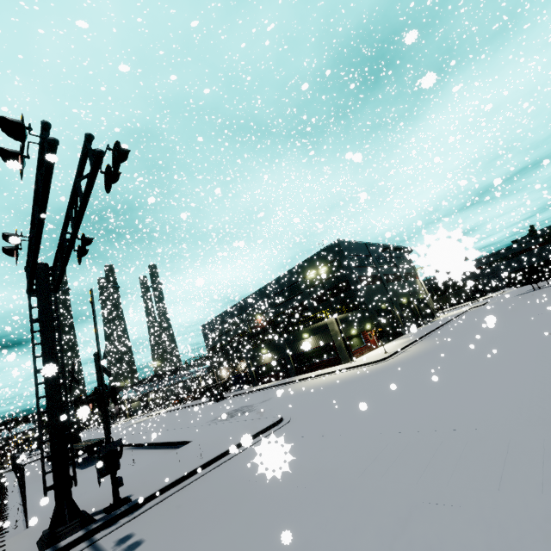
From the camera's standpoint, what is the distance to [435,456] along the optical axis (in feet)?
20.4

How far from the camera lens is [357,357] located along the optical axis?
97.3 ft

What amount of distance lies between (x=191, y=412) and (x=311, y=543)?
35308 millimetres

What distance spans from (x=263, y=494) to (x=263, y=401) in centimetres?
1717

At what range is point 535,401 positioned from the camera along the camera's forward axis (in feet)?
23.4

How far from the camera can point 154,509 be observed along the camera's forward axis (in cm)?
871

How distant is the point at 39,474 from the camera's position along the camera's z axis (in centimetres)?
2709

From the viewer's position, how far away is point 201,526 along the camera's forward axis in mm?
6684

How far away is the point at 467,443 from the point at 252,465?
22.1 ft

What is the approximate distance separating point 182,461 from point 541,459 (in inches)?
496

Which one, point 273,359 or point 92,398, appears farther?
point 273,359

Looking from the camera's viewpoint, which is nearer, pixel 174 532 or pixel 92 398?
pixel 174 532

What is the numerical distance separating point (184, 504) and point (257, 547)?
4323 millimetres

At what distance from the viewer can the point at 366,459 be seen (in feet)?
23.6

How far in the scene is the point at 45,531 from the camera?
8344mm

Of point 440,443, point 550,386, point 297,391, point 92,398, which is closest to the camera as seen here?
point 440,443

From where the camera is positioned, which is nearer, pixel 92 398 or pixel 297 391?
pixel 92 398

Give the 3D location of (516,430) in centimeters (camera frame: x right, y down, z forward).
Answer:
(535, 345, 612)

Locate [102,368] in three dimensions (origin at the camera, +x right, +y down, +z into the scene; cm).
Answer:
(-630, 336, 1000)

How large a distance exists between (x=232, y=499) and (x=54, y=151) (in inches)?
368

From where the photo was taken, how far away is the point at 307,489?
6.69 metres

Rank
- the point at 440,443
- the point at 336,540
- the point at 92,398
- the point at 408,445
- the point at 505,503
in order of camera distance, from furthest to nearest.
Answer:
the point at 92,398
the point at 408,445
the point at 440,443
the point at 336,540
the point at 505,503

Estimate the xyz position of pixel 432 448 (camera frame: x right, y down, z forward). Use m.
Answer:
(3.74, 4.13, 6.57)
